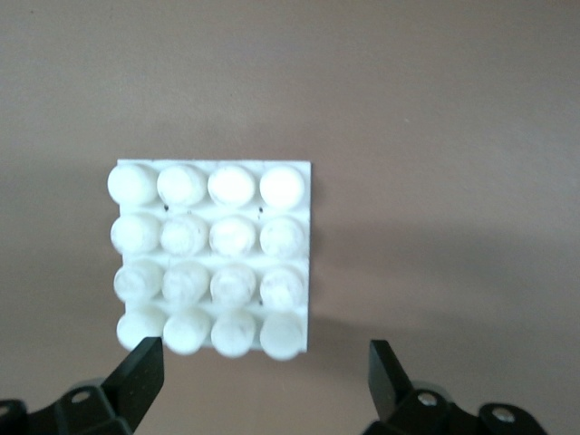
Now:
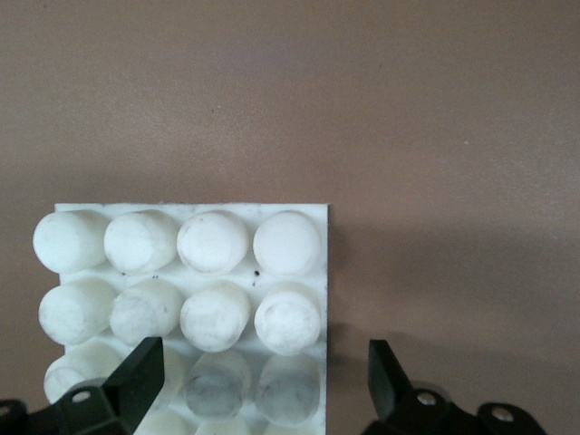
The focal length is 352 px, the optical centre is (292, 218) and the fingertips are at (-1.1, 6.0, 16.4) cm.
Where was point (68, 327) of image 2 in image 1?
[131, 243]
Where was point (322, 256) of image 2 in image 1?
[306, 196]
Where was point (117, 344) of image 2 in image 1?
[161, 260]
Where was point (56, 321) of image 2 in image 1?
[123, 238]
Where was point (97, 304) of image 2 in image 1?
[150, 229]
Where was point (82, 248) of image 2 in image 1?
[142, 188]
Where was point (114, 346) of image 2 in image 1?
[160, 261]
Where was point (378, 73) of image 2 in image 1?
[347, 70]
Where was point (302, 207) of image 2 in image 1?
[293, 163]
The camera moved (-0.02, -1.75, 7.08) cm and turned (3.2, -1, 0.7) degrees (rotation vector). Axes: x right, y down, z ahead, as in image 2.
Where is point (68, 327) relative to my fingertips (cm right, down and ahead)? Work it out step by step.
Same point in image 1: (131, 243)
Lens distortion: small
Corrected for the turn = (131, 243) rotated by (-3.2, 1, -0.7) degrees = (138, 265)
Parallax in x = 138 − 68 = 70 px
Pixels from centre = 138 − 292 = -154 px
Depth = (focal length × move right − pixels from centre × move ahead) / parallax = (352 × (-0.02) − (-154) × 7.08) / 70 = (-7.04 − (-1090.32)) / 70 = 1083.28 / 70 = 15.5 cm
Right of the camera = (x − centre x) × depth / focal length = (68 − 292) × 15.5 / 352 = -9.9 cm
Down from the camera = (y − centre y) × depth / focal length = (327 − 218) × 15.5 / 352 = 4.8 cm
Offset = (right, down, depth) − fingertips = (-9.9, 4.8, 15.5) − (-1.1, 6.0, 16.4) = (-8.8, -1.2, -0.9) cm
Would closing now pinch that exact spot? no
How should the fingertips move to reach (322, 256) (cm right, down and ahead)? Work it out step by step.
Same point in image 1: (306, 196)
Lens distortion: small
Corrected for the turn = (306, 196) rotated by (-3.2, 1, -0.7) degrees = (312, 215)
Parallax in y = 215 − 256 = -41 px
Pixels from centre = 215 − 218 = -3 px
Depth = (focal length × move down − pixels from centre × move ahead) / parallax = (352 × (-1.75) − (-3) × 7.08) / (-41) = (-616 − (-21.24)) / (-41) = -594.76 / (-41) = 14.5 cm
Right of the camera = (x − centre x) × depth / focal length = (322 − 292) × 14.5 / 352 = 1.2 cm
Down from the camera = (y − centre y) × depth / focal length = (256 − 218) × 14.5 / 352 = 1.6 cm
Offset = (right, down, depth) − fingertips = (1.2, 1.6, 14.5) − (-1.1, 6.0, 16.4) = (2.3, -4.4, -1.9) cm
Would closing now pinch that exact spot? no
